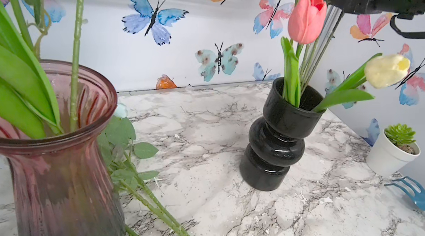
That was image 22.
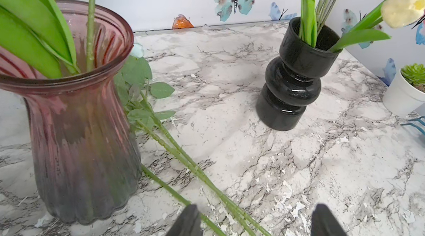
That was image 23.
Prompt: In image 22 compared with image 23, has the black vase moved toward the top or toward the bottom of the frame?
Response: Toward the bottom.

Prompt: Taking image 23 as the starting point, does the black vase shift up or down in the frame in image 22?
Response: Down.

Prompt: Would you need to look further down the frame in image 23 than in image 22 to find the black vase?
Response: No.

